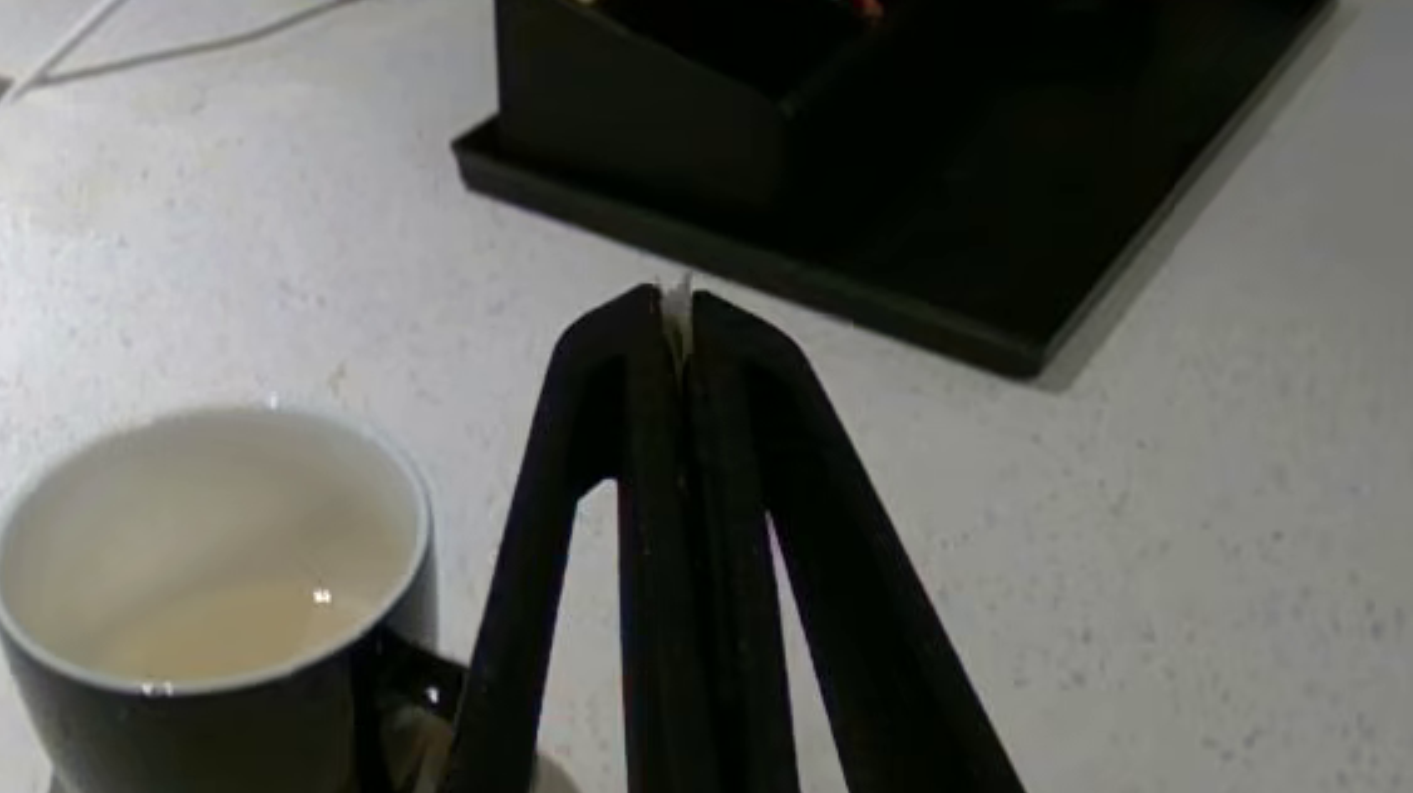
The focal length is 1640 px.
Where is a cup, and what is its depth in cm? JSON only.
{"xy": [214, 548], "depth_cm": 36.9}
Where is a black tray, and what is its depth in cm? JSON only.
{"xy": [962, 267], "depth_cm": 57.3}
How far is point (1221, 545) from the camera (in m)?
0.468
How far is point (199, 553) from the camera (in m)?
0.368
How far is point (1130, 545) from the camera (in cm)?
47.0
